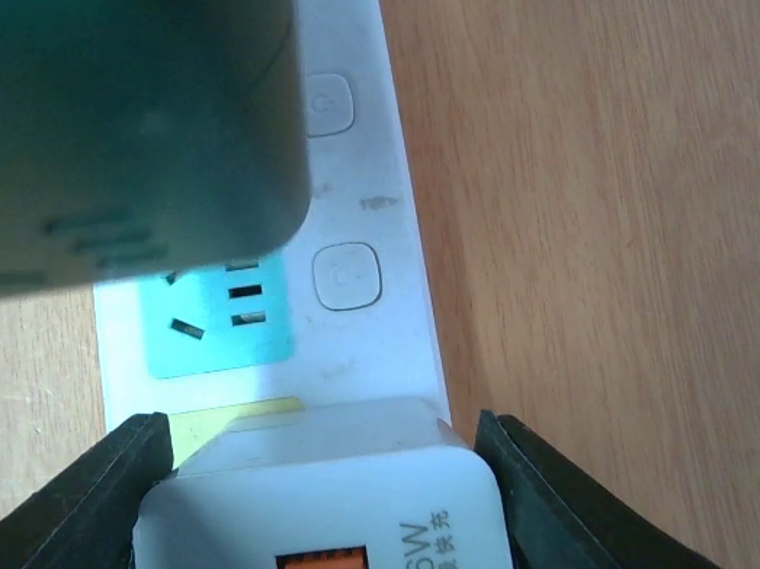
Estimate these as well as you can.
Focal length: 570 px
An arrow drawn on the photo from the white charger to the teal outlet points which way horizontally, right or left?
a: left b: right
a
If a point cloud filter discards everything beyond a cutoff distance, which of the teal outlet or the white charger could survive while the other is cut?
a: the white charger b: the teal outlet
a
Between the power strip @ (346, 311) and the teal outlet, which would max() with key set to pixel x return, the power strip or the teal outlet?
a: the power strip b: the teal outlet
a
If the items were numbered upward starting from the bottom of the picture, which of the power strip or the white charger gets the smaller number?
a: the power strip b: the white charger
b
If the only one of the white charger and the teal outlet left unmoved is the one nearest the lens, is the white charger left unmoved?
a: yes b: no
a
